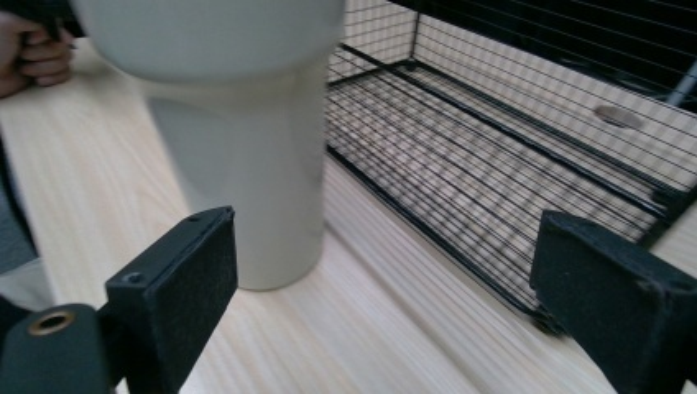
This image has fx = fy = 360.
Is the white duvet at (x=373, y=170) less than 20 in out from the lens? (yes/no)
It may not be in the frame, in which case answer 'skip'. skip
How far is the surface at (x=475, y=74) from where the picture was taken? Roughly 17.6 in from the viewpoint.
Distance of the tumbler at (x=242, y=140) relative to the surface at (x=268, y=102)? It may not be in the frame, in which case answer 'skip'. Around 0.8 in.
